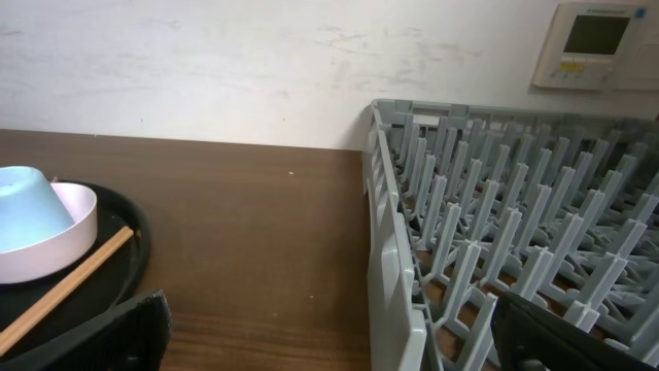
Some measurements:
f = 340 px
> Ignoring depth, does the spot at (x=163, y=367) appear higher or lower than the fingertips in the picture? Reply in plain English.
The spot at (x=163, y=367) is lower in the picture.
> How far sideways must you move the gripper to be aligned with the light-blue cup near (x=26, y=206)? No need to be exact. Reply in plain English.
In the left-right direction, the light-blue cup near (x=26, y=206) is displaced from the claw by 27 centimetres to the left.
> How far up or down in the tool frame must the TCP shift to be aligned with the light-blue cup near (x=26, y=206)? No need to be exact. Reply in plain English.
The gripper's vertical error to the light-blue cup near (x=26, y=206), expressed in its own frame, is 7 centimetres down.
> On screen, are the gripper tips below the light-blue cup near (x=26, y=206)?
Yes.
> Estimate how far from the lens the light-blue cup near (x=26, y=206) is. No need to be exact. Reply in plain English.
The camera is separated from the light-blue cup near (x=26, y=206) by 30 centimetres.
